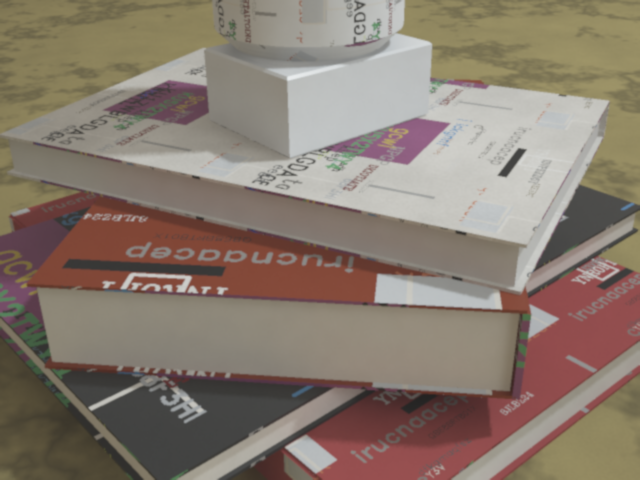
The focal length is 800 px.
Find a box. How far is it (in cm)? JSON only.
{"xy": [317, 94], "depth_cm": 23.9}
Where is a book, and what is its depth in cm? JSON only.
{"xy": [343, 195], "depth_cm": 21.9}
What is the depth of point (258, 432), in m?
0.201
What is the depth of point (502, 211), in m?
0.209
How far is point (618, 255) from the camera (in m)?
0.327
